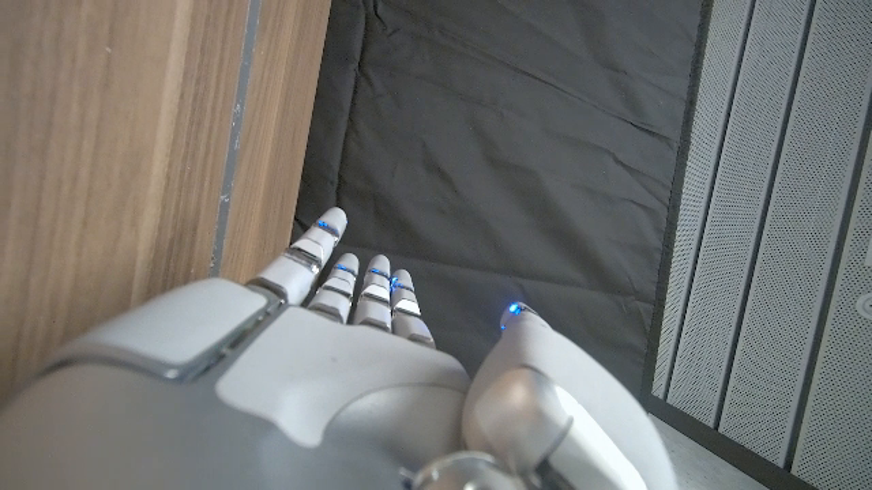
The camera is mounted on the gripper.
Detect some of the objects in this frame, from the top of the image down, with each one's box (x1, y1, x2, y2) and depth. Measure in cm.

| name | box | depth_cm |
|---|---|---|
| black fabric sheet | [297, 0, 700, 392] | 59.1 |
| brown wooden cabinet | [0, 0, 330, 397] | 14.4 |

